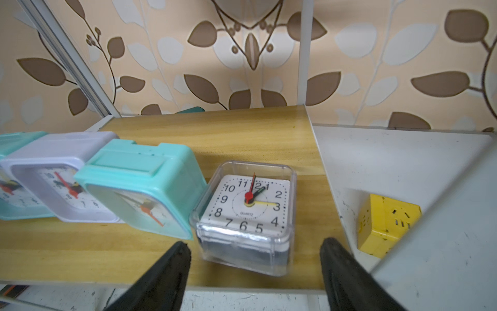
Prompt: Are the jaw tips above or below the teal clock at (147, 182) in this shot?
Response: Below.

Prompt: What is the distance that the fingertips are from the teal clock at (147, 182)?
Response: Around 65 mm.

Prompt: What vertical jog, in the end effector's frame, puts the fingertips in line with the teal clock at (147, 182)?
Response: Up: 37 mm.

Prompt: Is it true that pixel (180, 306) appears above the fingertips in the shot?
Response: No.

